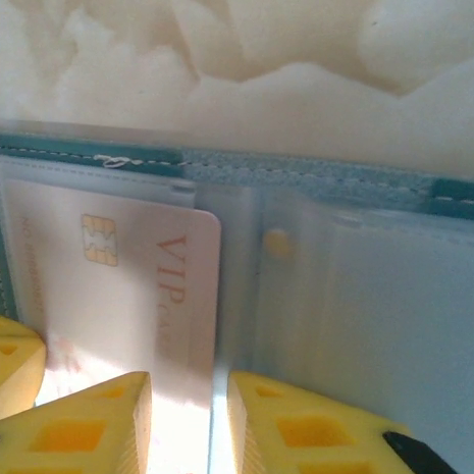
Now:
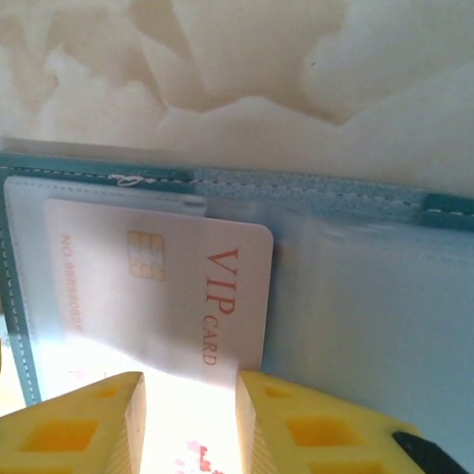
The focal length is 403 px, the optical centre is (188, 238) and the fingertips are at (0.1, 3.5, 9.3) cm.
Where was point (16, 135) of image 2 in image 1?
[30, 108]
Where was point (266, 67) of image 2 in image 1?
[318, 28]
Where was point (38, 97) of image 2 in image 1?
[55, 66]
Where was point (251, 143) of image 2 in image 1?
[295, 117]
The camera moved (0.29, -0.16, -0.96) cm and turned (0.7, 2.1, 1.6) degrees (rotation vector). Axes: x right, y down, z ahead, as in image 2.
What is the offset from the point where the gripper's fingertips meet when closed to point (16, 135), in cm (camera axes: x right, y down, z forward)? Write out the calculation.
In image 1: (30, 108)
Lens distortion: small
Corrected for the turn = (30, 108) rotated by (-0.7, -2.1, -1.6) degrees = (10, 116)
Shift in y = 116 - 135 = -19 px
Pixels from centre = 116 - 238 = -122 px
Depth = (focal length * move down - pixels from centre * move ahead) / shift = (403 * (-0.16) - (-122) * (-0.96)) / (-19) = (-64.48 - 117.12) / (-19) = -181.6 / (-19) = 9.6 cm
Right of the camera = (x - centre x) * depth / focal length = (16 - 188) * 9.6 / 403 = -4.1 cm
Down from the camera = (y - centre y) * depth / focal length = (135 - 238) * 9.6 / 403 = -2.5 cm
Offset = (right, down, depth) - fingertips = (-4.1, -2.5, 9.6) - (0.1, 3.5, 9.3) = (-4.2, -6.0, 0.3) cm
Between the fingers? no
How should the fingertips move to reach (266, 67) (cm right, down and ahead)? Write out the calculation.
In image 1: (318, 28)
Lens distortion: small
Corrected for the turn = (318, 28) rotated by (-0.7, -2.1, -1.6) degrees = (295, 33)
Shift in y = 33 - 67 = -34 px
Pixels from centre = 33 - 238 = -205 px
Depth = (focal length * move down - pixels from centre * move ahead) / shift = (403 * (-0.16) - (-205) * (-0.96)) / (-34) = (-64.48 - 196.8) / (-34) = -261.28 / (-34) = 7.7 cm
Right of the camera = (x - centre x) * depth / focal length = (266 - 188) * 7.7 / 403 = 1.5 cm
Down from the camera = (y - centre y) * depth / focal length = (67 - 238) * 7.7 / 403 = -3.3 cm
Offset = (right, down, depth) - fingertips = (1.5, -3.3, 7.7) - (0.1, 3.5, 9.3) = (1.4, -6.8, -1.6) cm
Between the fingers? no
